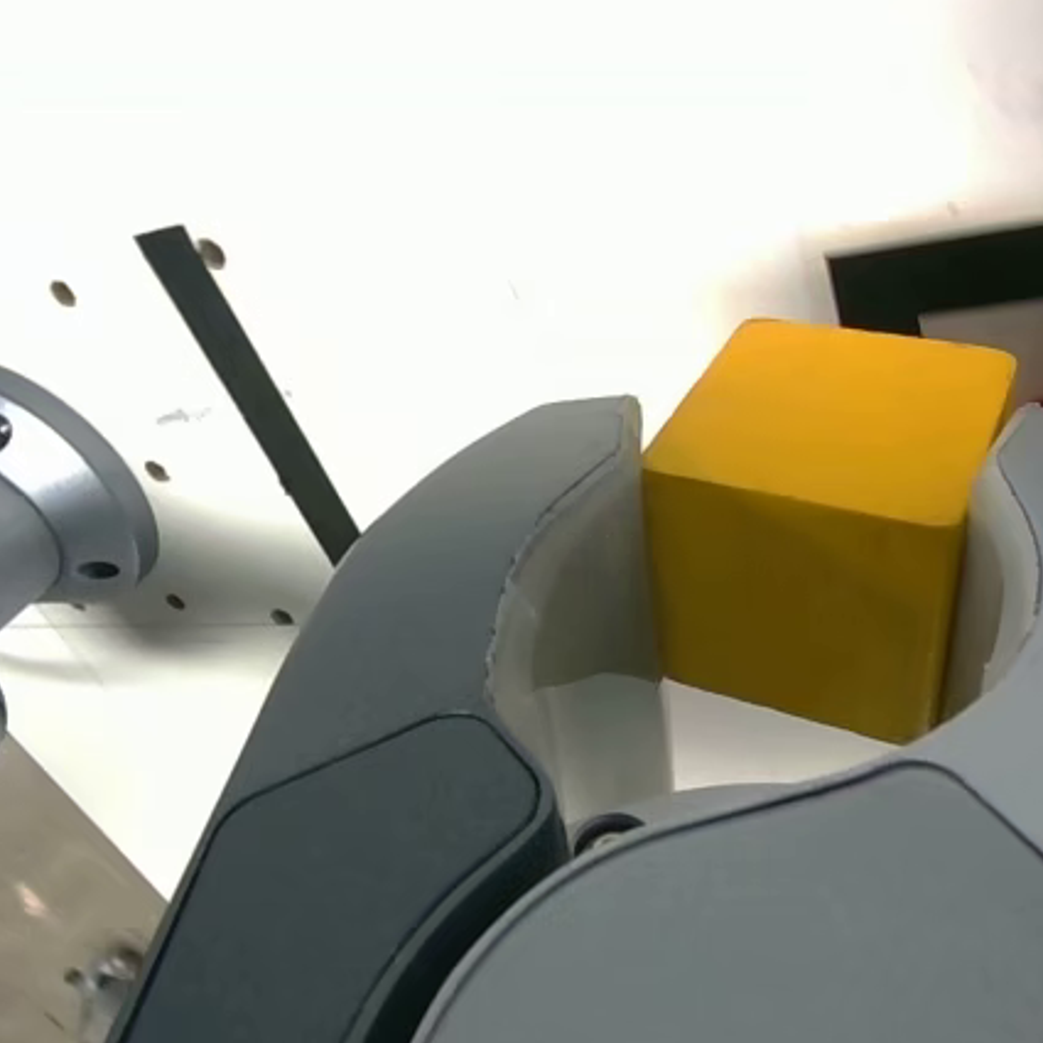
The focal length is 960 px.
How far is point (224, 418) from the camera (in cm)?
30.6
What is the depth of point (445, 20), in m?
0.21
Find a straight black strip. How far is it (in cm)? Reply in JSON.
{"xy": [170, 251], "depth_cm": 27.1}
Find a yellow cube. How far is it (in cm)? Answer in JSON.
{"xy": [808, 477], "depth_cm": 10.6}
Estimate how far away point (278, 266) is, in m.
0.26
